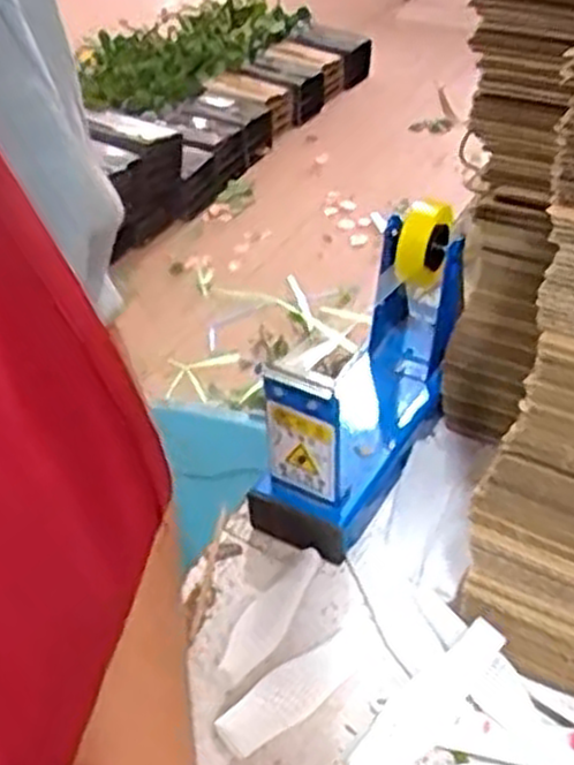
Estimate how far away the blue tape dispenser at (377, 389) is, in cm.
53.4
